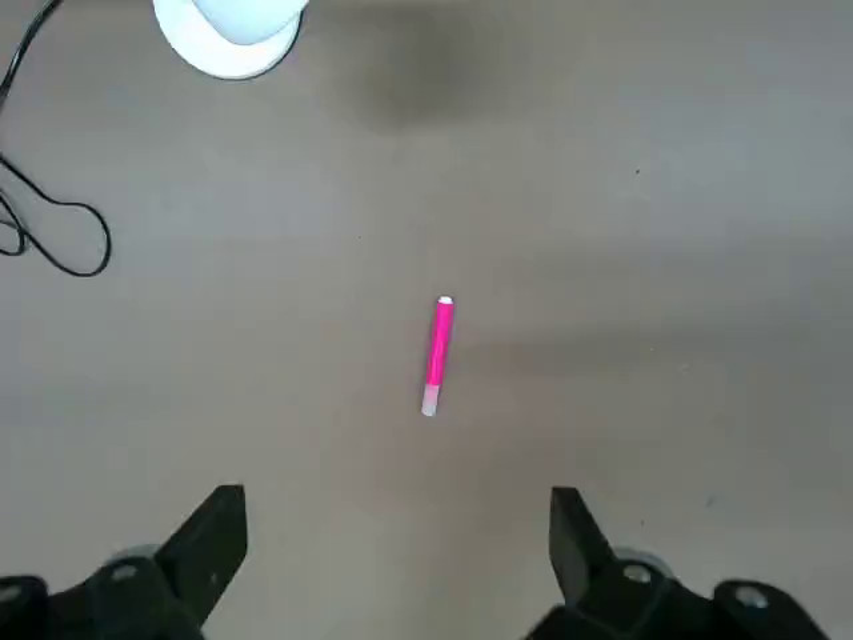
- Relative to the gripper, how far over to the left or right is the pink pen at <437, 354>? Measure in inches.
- right: 0.4 inches
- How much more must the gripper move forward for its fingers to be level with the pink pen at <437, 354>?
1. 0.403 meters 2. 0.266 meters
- 1
